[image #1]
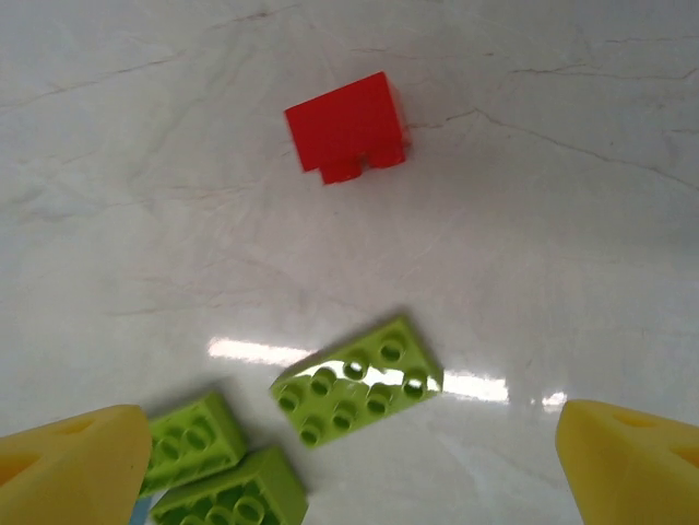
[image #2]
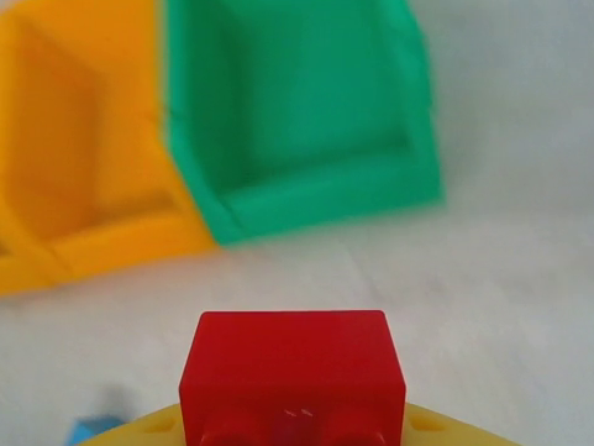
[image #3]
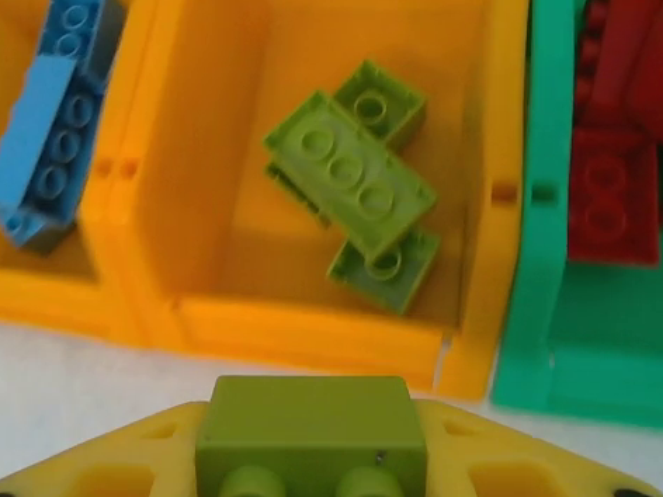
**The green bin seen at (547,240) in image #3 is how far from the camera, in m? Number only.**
0.143

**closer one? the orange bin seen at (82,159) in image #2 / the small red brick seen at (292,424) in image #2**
small red brick

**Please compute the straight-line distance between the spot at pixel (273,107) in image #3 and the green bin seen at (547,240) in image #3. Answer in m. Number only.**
0.147

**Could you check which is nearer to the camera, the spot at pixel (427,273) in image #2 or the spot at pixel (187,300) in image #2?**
spot at pixel (427,273) in image #2

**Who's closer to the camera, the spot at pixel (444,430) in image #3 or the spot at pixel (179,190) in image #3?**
spot at pixel (444,430) in image #3

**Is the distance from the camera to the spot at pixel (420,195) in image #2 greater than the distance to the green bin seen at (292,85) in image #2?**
No.

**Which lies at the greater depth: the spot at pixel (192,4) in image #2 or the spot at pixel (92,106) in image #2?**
spot at pixel (92,106) in image #2

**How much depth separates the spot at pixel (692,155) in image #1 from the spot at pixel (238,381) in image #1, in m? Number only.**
0.059

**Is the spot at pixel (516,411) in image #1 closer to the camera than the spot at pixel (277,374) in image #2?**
No.

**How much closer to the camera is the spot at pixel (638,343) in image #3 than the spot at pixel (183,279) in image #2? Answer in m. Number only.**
0.101

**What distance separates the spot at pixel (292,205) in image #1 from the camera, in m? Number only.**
0.165

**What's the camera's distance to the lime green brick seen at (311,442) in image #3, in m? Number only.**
0.068

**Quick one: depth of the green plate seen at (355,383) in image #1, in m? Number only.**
0.165

